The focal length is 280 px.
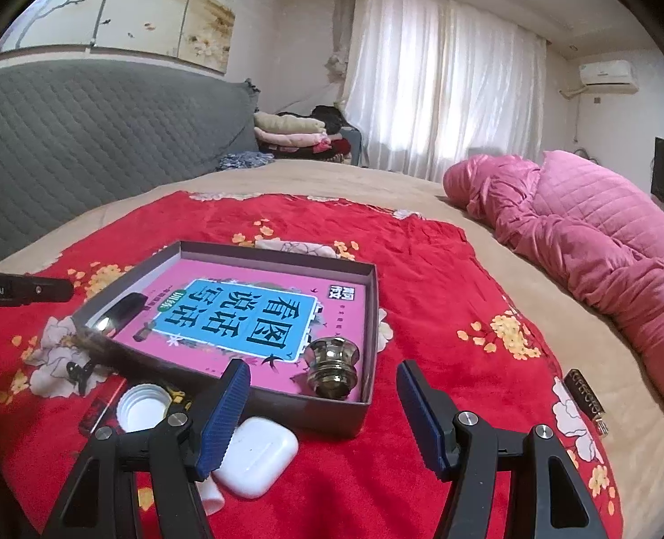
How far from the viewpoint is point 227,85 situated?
54.08 inches

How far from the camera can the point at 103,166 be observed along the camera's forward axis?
63.0cm

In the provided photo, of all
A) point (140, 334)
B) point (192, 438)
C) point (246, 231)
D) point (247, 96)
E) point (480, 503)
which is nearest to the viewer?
point (480, 503)

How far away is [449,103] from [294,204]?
97.98 inches

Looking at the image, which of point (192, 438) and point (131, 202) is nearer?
point (192, 438)

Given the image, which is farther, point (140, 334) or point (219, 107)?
point (219, 107)

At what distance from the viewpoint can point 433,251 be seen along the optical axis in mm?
495

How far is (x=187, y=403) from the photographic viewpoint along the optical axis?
0.507 ft

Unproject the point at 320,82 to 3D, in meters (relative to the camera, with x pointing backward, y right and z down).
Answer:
(-2.367, -0.100, -1.932)

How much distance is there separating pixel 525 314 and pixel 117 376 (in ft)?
1.777

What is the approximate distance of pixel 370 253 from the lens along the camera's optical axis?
48.3cm

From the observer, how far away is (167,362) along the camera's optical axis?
0.551 ft

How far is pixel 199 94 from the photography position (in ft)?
3.563

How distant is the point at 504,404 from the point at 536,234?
56.8 cm

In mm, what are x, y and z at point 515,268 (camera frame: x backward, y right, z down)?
(-539, 426, -11)

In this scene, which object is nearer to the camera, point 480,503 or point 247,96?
point 480,503

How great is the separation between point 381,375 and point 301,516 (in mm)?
140

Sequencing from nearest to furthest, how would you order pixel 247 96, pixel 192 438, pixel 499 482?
pixel 192 438 < pixel 499 482 < pixel 247 96

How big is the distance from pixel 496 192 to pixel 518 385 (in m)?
0.726

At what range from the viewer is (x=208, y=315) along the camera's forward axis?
0.271 meters

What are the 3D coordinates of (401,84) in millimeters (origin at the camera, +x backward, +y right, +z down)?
(-2221, 686, -1848)

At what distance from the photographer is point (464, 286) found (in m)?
0.400

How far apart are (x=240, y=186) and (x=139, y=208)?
38.1cm
